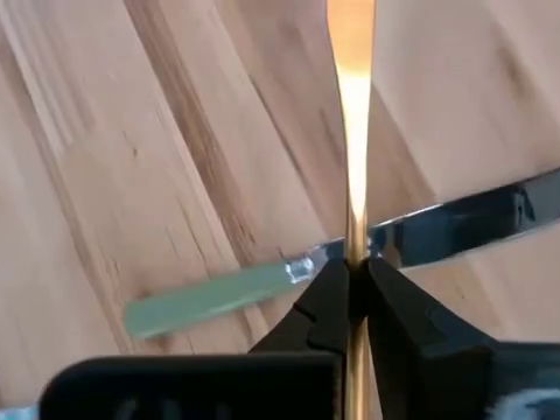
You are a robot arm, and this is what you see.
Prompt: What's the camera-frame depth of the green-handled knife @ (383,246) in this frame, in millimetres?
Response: 137

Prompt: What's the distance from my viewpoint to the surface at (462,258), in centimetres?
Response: 12.7

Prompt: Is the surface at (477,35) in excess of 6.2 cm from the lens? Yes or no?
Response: yes

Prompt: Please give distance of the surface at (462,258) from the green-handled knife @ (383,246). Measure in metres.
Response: 0.028

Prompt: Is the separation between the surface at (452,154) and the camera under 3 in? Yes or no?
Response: no

